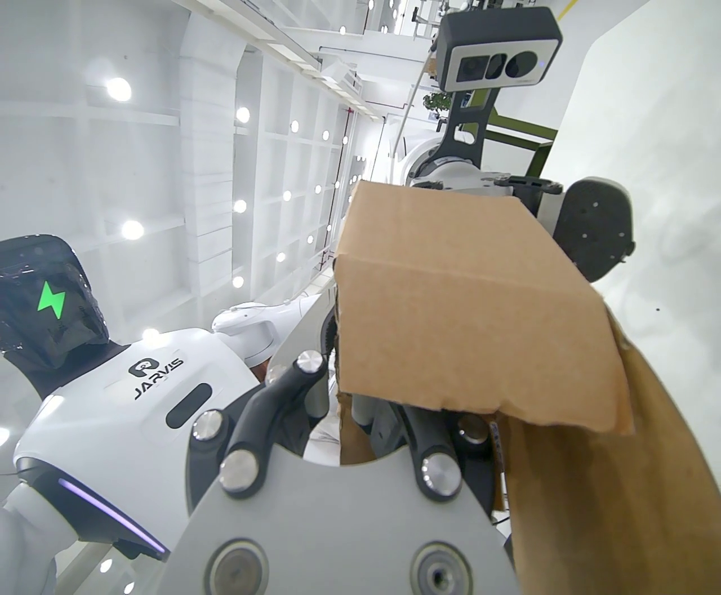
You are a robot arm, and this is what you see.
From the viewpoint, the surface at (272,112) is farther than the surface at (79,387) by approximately 4.12 meters.
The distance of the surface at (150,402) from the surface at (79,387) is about 0.10 meters.
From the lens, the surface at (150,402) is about 0.31 meters away.
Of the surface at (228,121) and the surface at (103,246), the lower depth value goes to the surface at (103,246).
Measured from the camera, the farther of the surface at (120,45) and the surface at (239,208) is the surface at (239,208).
